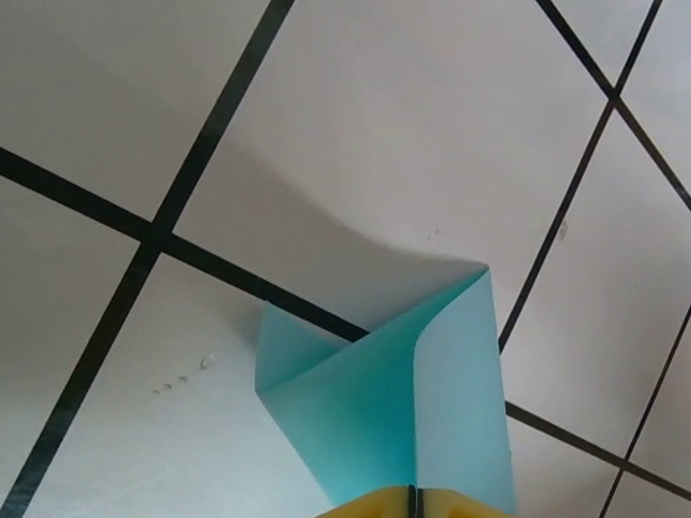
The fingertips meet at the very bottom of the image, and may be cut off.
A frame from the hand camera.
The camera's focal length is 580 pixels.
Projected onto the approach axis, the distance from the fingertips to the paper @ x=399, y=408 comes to 4.2 cm.
